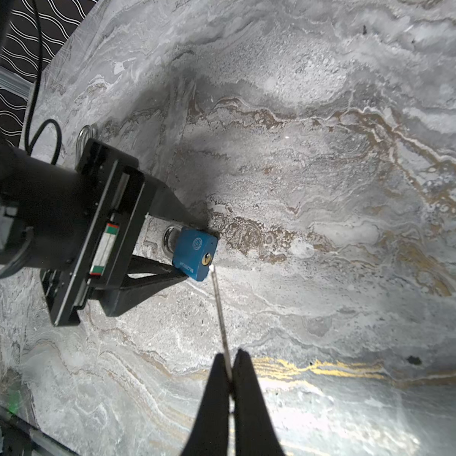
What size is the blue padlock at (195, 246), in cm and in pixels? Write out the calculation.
True size: about 3.6 cm
Endpoints: (186, 273), (201, 231)
Apparent size = sqrt((201 - 186)^2 + (273 - 231)^2) = 45 px
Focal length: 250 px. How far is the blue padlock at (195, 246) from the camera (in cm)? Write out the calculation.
Depth = focal length * true size / apparent size = 250 * 3.6 / 45 = 20.0 cm
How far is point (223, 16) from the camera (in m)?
0.273
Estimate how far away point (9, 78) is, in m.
0.718
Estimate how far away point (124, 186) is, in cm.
14.8
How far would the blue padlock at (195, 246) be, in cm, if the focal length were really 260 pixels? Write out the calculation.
Depth = focal length * true size / apparent size = 260 * 3.6 / 45 = 20.8 cm
